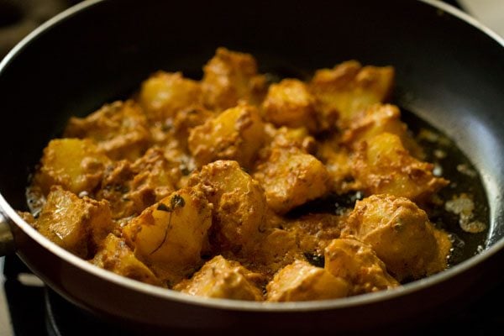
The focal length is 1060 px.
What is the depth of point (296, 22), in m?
0.553
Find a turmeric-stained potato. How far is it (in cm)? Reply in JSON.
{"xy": [399, 236], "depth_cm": 41.4}
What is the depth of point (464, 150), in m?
0.494
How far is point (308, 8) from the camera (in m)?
0.549
